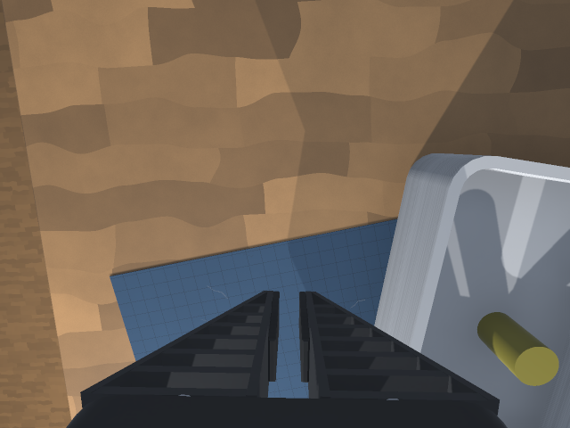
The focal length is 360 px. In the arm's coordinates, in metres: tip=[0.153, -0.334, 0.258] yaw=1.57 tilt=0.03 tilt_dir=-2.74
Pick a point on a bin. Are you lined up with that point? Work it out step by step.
Bin: at (484, 273)
Going straight down, the gripper lands at: (292, 215)
Error right in the picture ≈ 0.159 m
Error up in the picture ≈ -0.045 m
Picture right, in the arm's axes = (cos(yaw), sin(yaw)) = (cos(1.57), sin(1.57)) = (0.001, 1.000)
Picture up, in the arm's axes = (-sin(yaw), cos(yaw)) = (-1.000, 0.001)
Move = error right × picture right + error up × picture up = 0.159 × (0.001, 1.000) + (-0.045) × (-1.000, 0.001) = (0.045, 0.159) m
Target = tip + move = (0.153, -0.334) + (0.045, 0.159) = (0.198, -0.175) m
Length of the move = √(0.045² + 0.159²) = 0.165 m
Lined up (within 0.02 m)? 0.165 ≥ 0.02, so no
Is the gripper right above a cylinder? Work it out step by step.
Cylinder: at (518, 349)
Going straight down, the gripper lands at: (292, 215)
Error right in the picture ≈ 0.162 m
Error up in the picture ≈ -0.084 m
Picture right, in the arm's axes = (cos(yaw), sin(yaw)) = (cos(1.57), sin(1.57)) = (0.001, 1.000)
Picture up, in the arm's axes = (-sin(yaw), cos(yaw)) = (-1.000, 0.001)
Move = error right × picture right + error up × picture up = 0.162 × (0.001, 1.000) + (-0.084) × (-1.000, 0.001) = (0.084, 0.162) m
Target = tip + move = (0.153, -0.334) + (0.084, 0.162) = (0.237, -0.172) m
Length of the move = √(0.084² + 0.162²) = 0.182 m
Lined up (within 0.02 m)? 0.182 ≥ 0.02, so no
